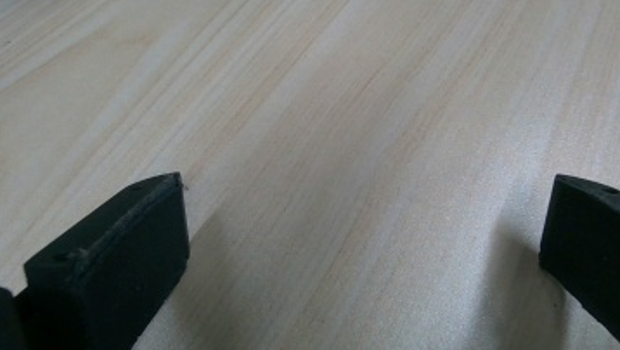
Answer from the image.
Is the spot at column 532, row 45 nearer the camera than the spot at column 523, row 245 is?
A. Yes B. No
B
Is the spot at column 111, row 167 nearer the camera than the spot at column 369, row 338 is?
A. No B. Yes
A
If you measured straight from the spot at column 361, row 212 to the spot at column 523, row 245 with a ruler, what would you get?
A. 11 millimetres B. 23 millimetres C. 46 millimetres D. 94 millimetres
C
